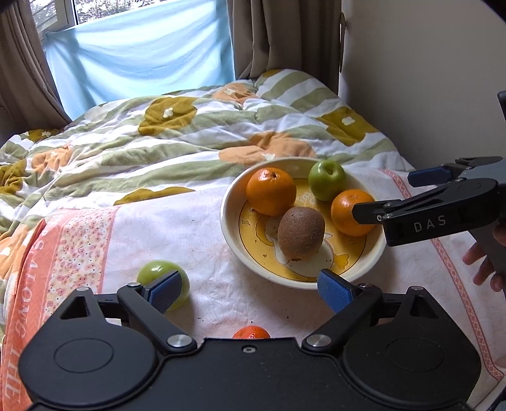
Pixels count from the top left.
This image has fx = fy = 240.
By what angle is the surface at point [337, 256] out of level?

1°.

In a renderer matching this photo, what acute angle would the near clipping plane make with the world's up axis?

47°.

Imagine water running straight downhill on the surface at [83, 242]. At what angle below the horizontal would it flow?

0°.

